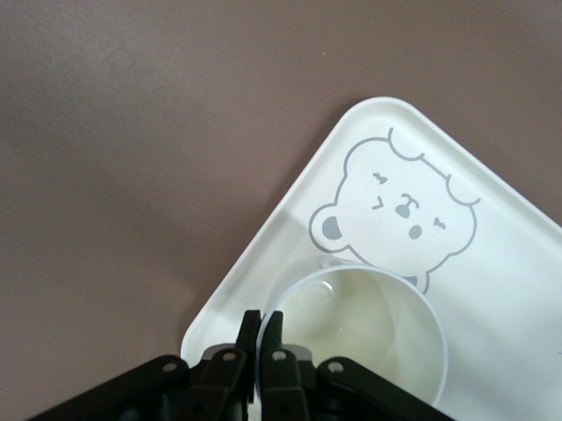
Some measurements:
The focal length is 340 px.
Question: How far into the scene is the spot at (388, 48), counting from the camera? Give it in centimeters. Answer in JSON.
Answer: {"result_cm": 21.7}

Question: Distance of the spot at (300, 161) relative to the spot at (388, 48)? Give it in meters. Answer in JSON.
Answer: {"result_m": 0.092}

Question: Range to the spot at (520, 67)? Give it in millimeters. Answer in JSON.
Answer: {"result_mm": 224}

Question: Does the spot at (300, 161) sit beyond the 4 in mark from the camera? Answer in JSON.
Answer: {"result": true}

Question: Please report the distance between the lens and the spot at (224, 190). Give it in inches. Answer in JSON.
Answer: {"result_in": 8.5}

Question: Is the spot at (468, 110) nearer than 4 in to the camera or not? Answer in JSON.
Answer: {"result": false}

